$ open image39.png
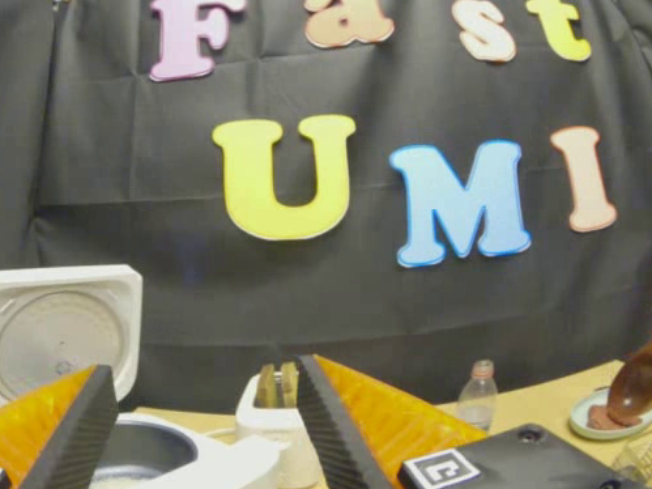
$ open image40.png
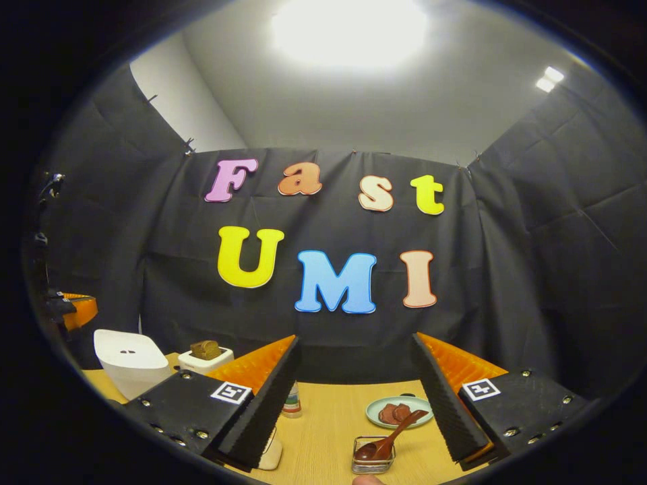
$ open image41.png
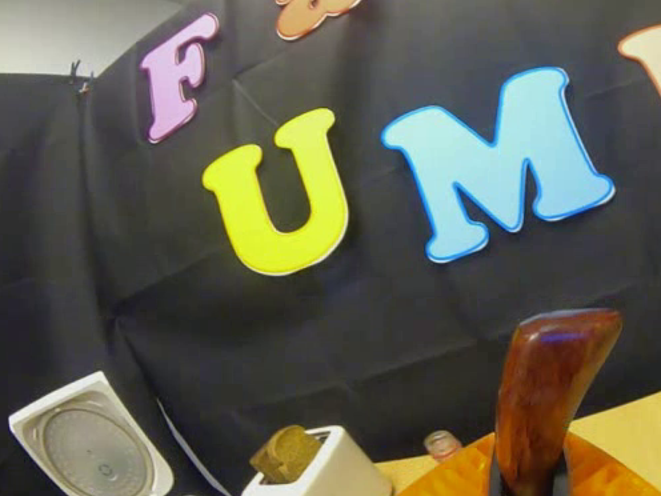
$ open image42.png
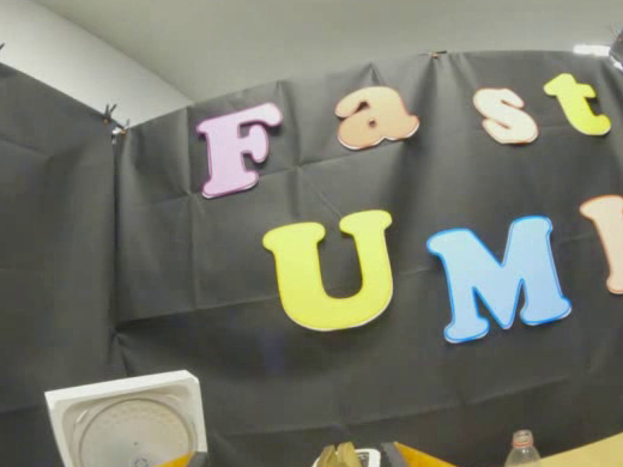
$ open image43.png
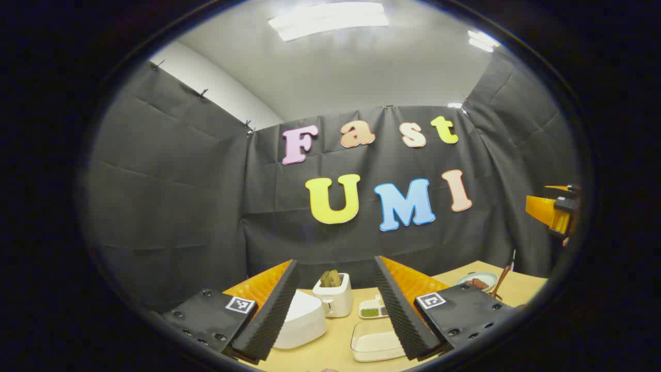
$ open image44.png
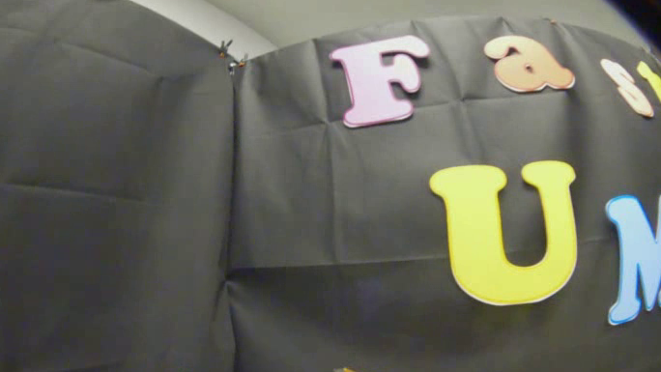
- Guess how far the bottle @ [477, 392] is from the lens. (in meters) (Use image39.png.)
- 0.553 m
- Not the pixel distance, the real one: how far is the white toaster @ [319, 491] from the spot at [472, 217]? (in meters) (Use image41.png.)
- 0.564 m
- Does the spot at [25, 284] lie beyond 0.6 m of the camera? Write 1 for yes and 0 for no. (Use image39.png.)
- 0
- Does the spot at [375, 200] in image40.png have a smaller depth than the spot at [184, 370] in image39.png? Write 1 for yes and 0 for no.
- 0
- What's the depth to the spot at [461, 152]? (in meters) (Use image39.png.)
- 0.979 m
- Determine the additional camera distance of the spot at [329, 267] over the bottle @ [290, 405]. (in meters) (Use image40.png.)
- 0.558 m
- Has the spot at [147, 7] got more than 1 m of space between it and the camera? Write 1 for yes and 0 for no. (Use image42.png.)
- 1
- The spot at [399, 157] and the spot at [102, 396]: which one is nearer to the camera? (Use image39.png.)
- the spot at [102, 396]
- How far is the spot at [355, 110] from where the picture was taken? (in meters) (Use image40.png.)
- 2.131 m
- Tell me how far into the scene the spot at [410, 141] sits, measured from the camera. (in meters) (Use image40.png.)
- 2.435 m
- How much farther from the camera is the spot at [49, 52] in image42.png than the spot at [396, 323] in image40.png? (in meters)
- 0.860 m
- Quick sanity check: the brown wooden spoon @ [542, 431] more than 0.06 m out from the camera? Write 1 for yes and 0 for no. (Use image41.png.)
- 1
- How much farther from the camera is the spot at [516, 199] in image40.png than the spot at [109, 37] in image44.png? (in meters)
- 0.129 m
